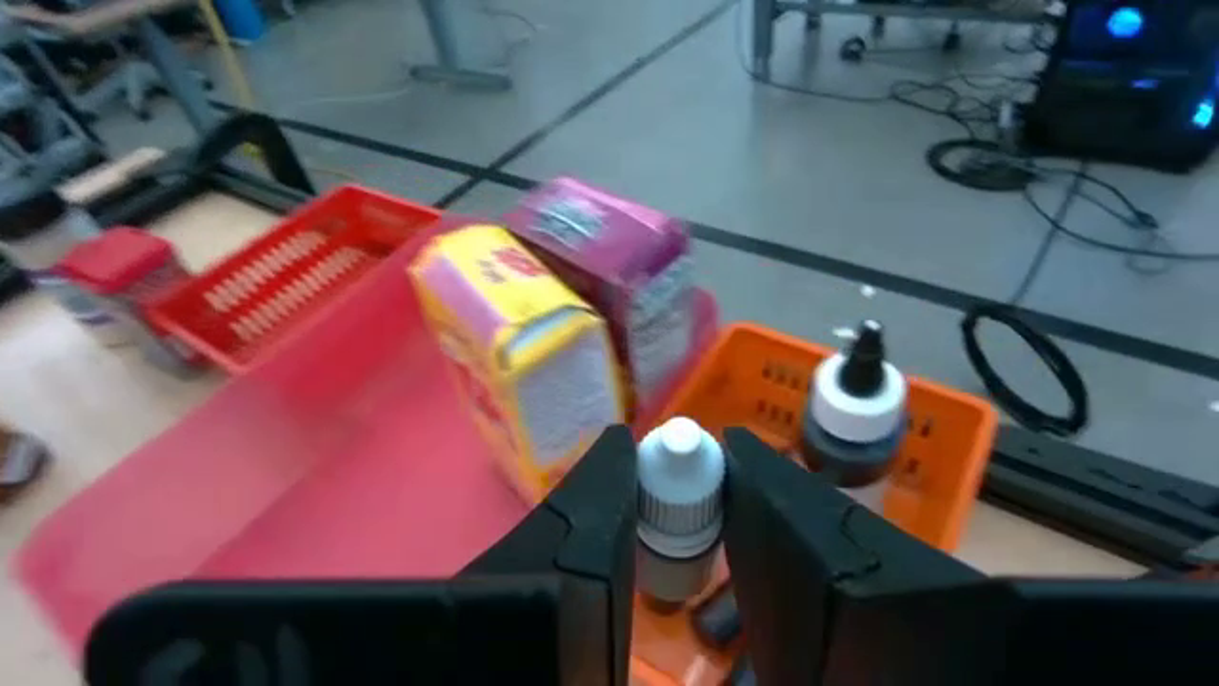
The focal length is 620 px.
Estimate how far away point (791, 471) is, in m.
0.085
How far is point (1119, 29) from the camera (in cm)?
171.0
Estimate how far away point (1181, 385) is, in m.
1.264
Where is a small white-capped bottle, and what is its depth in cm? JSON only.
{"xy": [679, 473], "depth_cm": 9.0}
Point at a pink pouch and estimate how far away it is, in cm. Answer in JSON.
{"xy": [619, 258], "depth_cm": 21.8}
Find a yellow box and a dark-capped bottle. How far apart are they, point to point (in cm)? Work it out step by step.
Yellow box: pixel (524, 372), depth ≈ 19.2 cm
Dark-capped bottle: pixel (852, 412), depth ≈ 19.1 cm
Gap in the image plane ≈ 10.2 cm
Depth gap = 19.2 - 19.1 = 0.1 cm
Distance = √(gap in the image plane² + depth gap²) = √(10.2² + 0.1²) = 10.2 cm
